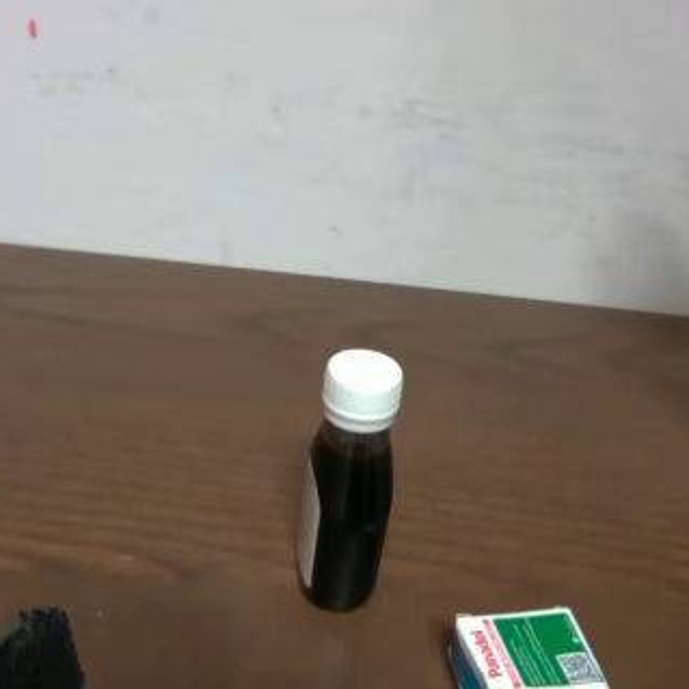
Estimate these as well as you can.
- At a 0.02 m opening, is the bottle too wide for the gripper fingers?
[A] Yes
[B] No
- A
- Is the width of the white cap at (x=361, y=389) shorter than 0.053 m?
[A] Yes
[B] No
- A
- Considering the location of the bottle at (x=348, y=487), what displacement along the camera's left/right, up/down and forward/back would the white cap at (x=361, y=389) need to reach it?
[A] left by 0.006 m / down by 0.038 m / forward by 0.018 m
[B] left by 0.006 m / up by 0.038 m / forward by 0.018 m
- A
